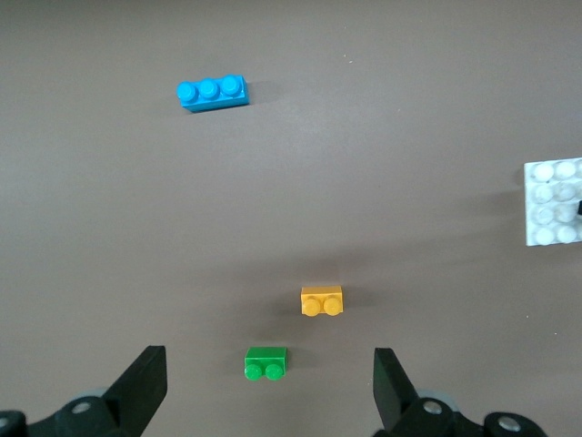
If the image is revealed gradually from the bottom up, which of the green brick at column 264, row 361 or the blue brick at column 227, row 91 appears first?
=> the green brick
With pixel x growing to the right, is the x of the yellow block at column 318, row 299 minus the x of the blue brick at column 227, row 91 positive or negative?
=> positive
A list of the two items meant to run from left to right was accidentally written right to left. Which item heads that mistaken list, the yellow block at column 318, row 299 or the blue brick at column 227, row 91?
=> the yellow block
